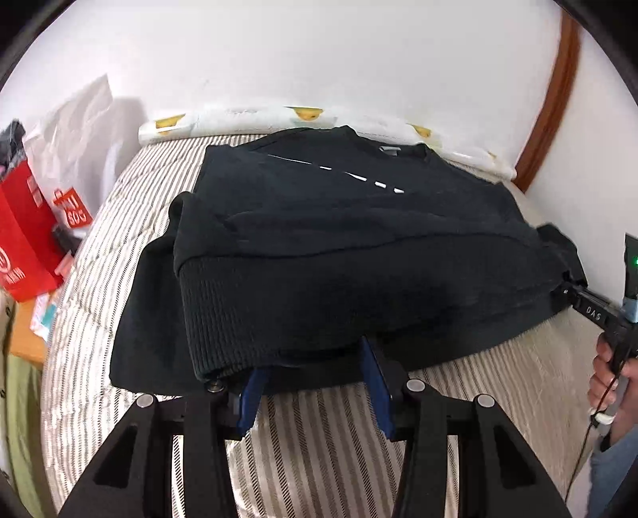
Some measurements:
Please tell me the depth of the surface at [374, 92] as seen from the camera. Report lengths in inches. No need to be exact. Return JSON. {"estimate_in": 14}
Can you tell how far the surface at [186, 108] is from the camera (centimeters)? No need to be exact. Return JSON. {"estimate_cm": 31}
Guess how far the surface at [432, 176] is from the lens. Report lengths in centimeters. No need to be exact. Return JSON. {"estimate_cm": 32}
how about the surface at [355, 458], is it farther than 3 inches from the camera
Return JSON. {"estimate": true}
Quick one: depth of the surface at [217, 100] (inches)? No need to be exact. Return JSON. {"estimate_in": 12}
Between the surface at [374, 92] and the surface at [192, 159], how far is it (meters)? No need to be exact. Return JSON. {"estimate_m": 0.34}
